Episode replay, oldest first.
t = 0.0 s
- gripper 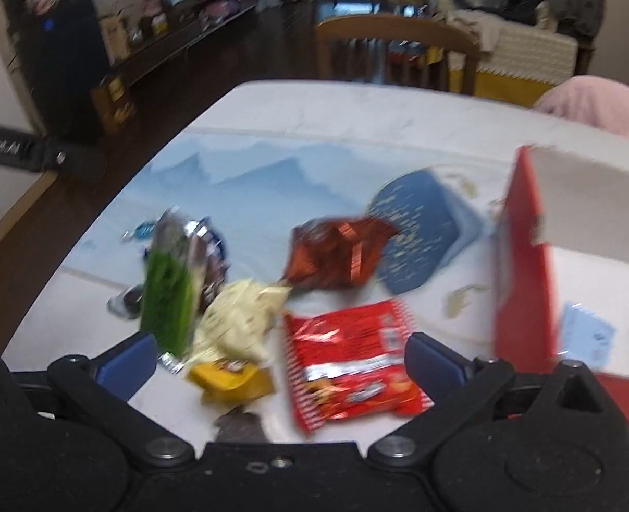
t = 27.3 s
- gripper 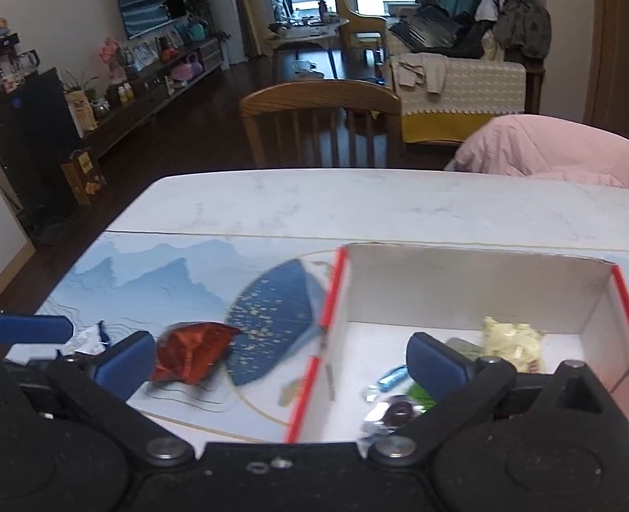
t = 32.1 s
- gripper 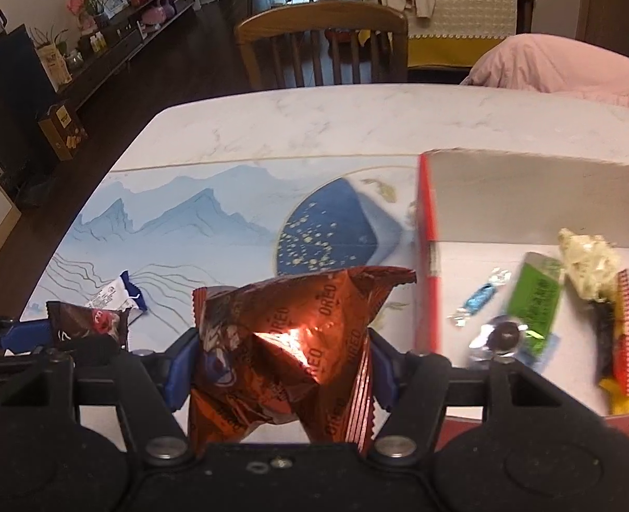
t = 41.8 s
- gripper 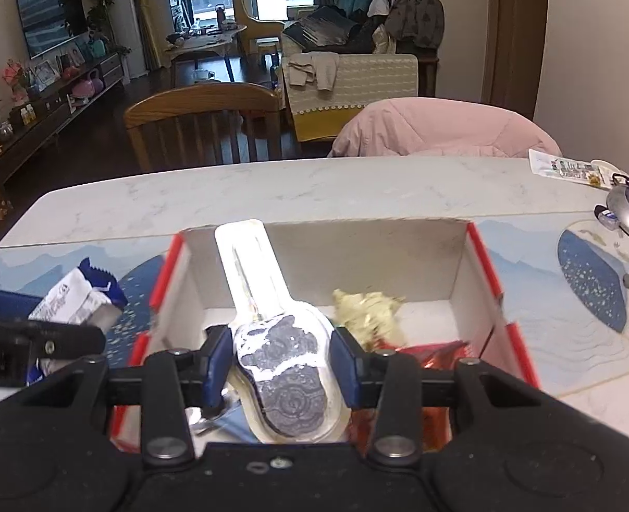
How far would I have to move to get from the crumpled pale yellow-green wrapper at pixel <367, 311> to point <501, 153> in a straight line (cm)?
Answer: I'd say 55.6 cm.
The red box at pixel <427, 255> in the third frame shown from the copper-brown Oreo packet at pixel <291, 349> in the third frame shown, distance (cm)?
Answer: Somewhere around 17.0 cm.
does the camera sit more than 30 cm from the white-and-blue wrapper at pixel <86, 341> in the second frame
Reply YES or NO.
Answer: YES.
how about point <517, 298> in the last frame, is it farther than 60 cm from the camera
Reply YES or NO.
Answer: NO.
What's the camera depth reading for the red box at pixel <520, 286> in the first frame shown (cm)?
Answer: I'd say 25.2 cm.
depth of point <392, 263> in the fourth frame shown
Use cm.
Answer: Looks like 37.5 cm.
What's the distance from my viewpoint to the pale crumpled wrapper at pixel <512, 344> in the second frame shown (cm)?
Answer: The depth is 31.5 cm.
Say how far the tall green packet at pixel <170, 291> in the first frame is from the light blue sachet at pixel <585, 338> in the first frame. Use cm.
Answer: 34.3 cm
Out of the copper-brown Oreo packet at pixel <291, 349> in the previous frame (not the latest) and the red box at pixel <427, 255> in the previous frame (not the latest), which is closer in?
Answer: The copper-brown Oreo packet, by the look of it.
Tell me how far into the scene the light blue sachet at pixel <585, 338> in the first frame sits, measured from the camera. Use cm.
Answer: Somewhere near 26.3 cm.
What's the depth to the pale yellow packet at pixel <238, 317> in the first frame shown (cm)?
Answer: Roughly 27.3 cm.
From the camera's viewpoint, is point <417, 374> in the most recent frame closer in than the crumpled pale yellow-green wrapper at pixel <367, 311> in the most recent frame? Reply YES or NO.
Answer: YES.
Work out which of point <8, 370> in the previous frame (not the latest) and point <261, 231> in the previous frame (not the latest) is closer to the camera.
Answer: point <8, 370> in the previous frame (not the latest)
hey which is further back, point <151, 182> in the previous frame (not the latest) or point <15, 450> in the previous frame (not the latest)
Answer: Point <151, 182> in the previous frame (not the latest) sits farther back.
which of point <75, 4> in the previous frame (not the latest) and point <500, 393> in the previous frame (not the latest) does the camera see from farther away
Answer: Looks like point <75, 4> in the previous frame (not the latest).
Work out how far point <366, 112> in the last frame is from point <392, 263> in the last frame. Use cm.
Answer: Close to 53.8 cm.
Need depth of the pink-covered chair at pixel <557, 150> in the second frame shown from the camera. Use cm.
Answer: 67.0 cm.
